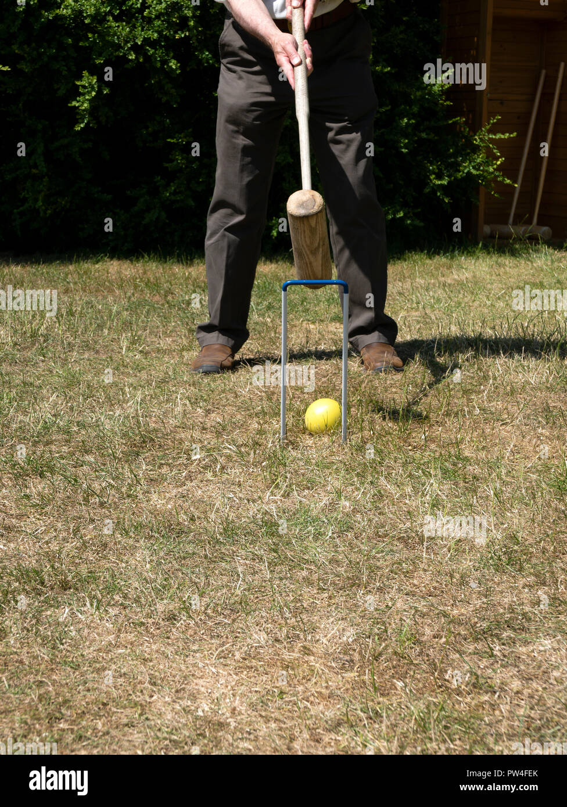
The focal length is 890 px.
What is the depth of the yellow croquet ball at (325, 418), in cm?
284.8
